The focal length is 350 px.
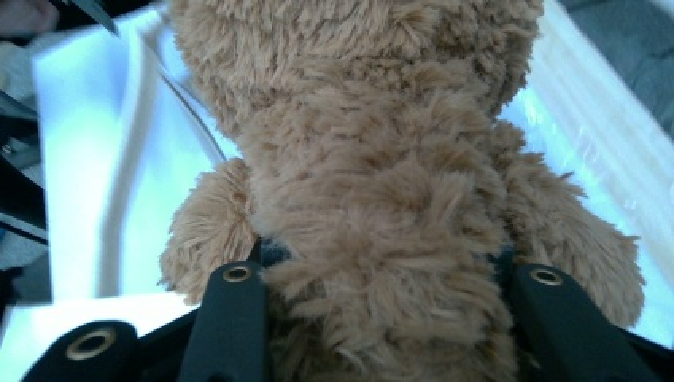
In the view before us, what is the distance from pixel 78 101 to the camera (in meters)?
0.396

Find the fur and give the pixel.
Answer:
[382, 239]

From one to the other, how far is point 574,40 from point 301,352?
1.307ft

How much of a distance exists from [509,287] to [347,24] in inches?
2.90

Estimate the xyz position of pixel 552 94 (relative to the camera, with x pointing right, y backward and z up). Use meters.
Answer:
(0.201, -0.318, 0.090)

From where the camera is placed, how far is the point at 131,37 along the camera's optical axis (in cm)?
41.3

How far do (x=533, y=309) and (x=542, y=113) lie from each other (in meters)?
0.307

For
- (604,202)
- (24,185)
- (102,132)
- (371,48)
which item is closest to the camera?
(371,48)

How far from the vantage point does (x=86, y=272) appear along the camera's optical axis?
0.333m

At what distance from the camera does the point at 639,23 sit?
1.099 meters

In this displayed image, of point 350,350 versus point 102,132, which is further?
point 102,132

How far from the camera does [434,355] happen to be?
65 mm

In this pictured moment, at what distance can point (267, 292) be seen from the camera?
7.1 cm

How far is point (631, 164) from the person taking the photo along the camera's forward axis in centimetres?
28.8

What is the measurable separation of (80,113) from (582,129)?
1.703 ft

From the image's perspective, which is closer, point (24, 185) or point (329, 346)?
point (329, 346)

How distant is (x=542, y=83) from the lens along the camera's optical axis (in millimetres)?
323

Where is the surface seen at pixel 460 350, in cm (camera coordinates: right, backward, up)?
(2.4, -6.6, -3.1)
